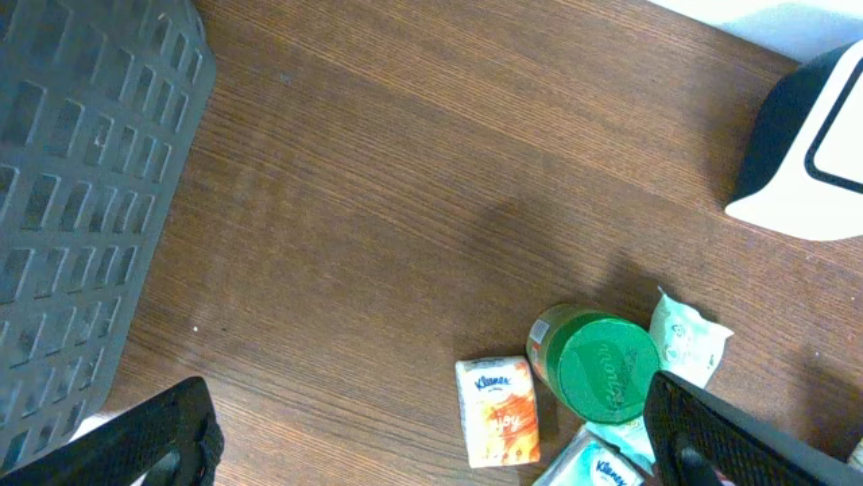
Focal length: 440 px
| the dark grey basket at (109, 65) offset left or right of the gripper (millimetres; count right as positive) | -168 |
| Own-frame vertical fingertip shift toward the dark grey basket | up |
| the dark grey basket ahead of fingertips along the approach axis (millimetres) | 173 |
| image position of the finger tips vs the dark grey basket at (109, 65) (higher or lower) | lower |
